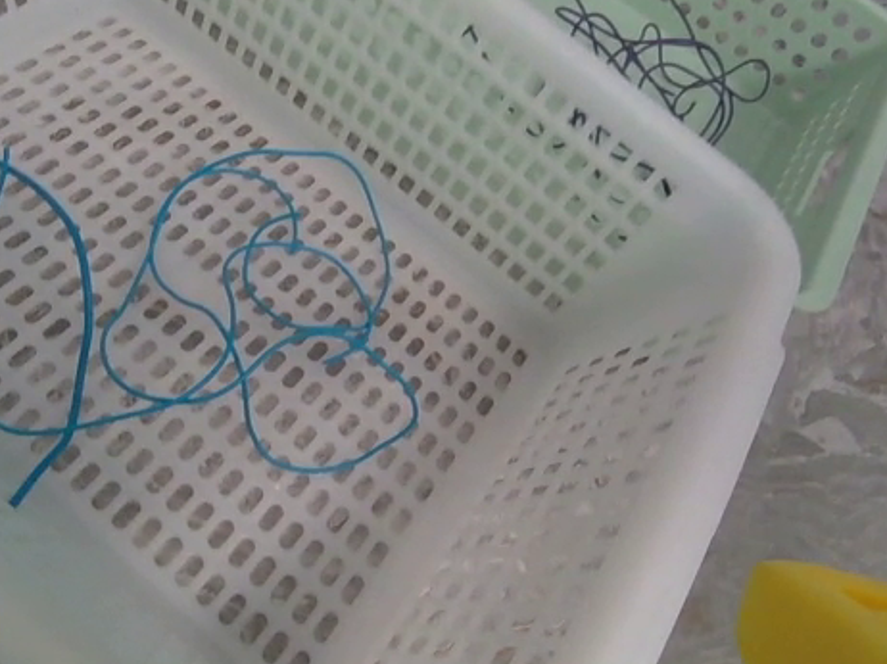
Operator: Ignoring left-right and up-down, how far ahead of the fingers along the gripper's pointing direction is the white basket located at 688,190, in mm? Just the number.
Robot: 201
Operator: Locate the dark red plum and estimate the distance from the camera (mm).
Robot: Not in view.
